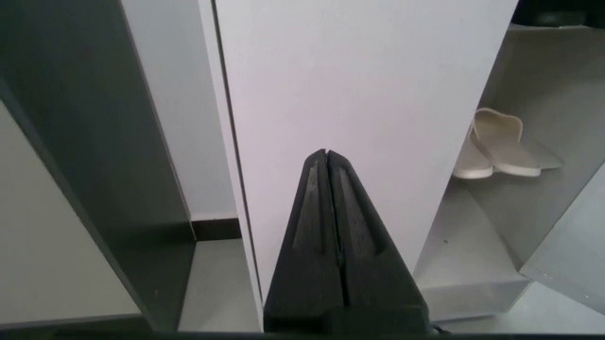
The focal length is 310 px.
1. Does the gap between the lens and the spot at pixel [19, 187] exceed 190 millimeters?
yes
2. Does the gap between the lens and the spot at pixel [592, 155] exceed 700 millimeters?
no
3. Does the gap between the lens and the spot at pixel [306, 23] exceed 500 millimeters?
no
